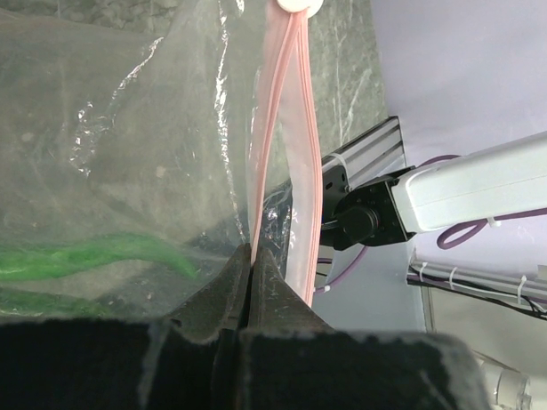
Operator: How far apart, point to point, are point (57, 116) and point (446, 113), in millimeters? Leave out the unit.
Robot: 543
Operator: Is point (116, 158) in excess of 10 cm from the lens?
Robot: yes
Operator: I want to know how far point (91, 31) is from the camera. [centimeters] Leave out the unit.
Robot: 29.5
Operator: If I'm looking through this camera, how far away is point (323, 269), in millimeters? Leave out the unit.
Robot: 529
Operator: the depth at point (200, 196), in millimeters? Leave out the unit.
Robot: 376
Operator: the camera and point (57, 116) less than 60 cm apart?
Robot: yes
